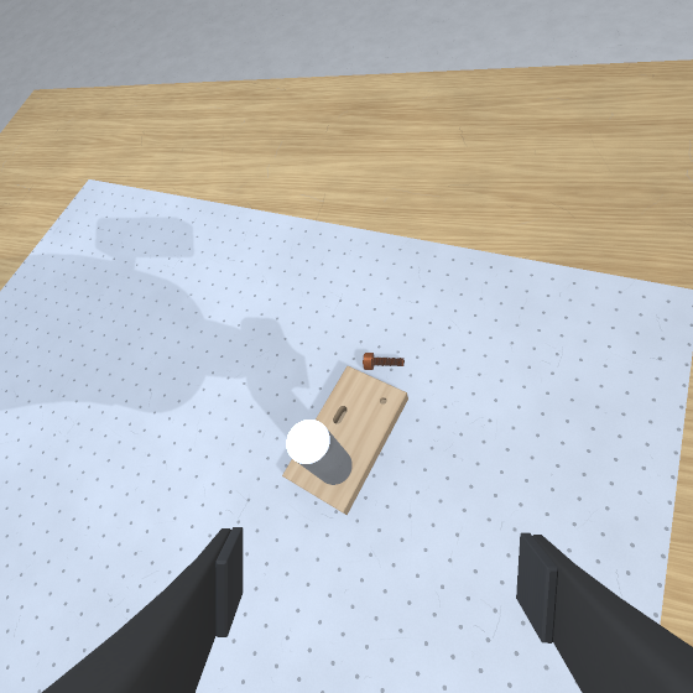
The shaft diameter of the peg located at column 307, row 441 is 0.02m.
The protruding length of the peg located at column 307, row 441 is 0.06m.
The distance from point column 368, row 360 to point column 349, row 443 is 0.05m.
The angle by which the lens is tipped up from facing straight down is 29°.
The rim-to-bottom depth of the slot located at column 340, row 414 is 0.01m.
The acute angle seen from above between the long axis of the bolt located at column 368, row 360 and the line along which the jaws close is 6°.
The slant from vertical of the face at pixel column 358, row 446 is 90°.
